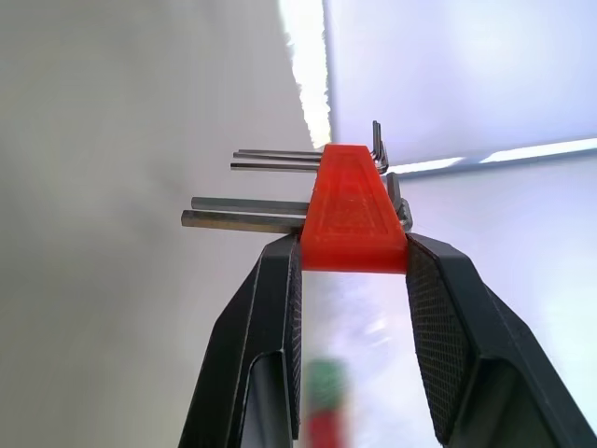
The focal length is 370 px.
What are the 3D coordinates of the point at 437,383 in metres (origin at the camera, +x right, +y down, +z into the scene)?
(0.028, 0.031, 0.072)

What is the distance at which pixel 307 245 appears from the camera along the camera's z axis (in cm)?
9.5

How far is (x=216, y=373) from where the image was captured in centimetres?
6.0

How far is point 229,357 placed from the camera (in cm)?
6.2

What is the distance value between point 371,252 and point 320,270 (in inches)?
0.55

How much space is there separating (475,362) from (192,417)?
0.149 feet

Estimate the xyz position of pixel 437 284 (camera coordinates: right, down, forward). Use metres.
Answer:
(0.028, 0.012, 0.073)

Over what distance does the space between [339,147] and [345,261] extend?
0.232ft

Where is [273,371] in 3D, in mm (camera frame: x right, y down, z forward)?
(-3, 25, 63)

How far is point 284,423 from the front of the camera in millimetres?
67

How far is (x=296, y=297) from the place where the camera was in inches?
2.94

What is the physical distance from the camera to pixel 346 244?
0.094 meters

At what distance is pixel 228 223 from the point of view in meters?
0.107

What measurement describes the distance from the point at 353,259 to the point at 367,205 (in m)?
0.021

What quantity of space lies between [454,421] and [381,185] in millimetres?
70

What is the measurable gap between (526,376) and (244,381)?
4.4 centimetres

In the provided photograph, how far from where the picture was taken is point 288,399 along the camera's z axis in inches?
2.61

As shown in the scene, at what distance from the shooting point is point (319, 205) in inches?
4.25
